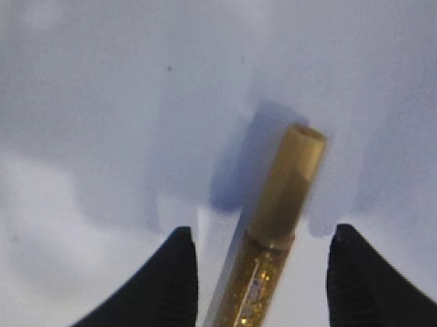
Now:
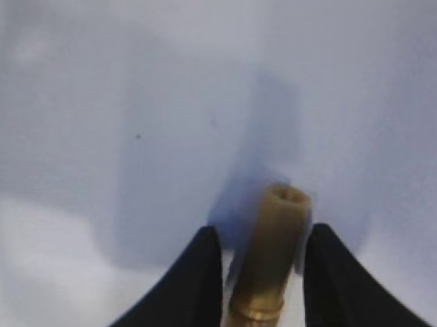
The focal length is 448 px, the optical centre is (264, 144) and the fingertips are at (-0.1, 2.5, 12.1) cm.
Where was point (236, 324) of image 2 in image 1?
[251, 251]
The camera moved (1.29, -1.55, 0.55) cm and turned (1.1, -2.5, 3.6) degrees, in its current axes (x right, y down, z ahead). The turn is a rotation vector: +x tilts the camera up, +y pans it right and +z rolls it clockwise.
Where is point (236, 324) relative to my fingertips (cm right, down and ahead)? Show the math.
Same point in image 1: (251, 251)
Lens distortion: small
Corrected for the turn = (251, 251) rotated by (-1.1, 2.5, -3.6) degrees = (278, 260)
Parallax in y = 260 - 324 = -64 px
Pixels from centre = 260 - 144 = 116 px
Depth = (focal length * move down - pixels from centre * move ahead) / parallax = (448 * (-1.55) - 116 * 0.55) / (-64) = (-694.4 - 63.8) / (-64) = -758.2 / (-64) = 11.8 cm
Right of the camera = (x - centre x) * depth / focal length = (236 - 264) * 11.8 / 448 = -0.7 cm
Down from the camera = (y - centre y) * depth / focal length = (324 - 144) * 11.8 / 448 = 4.7 cm
From the fingertips = (right, down, depth) - fingertips = (-0.7, 4.7, 11.8) - (-0.1, 2.5, 12.1) = (-0.6, 2.2, -0.3) cm
Between the fingers? no
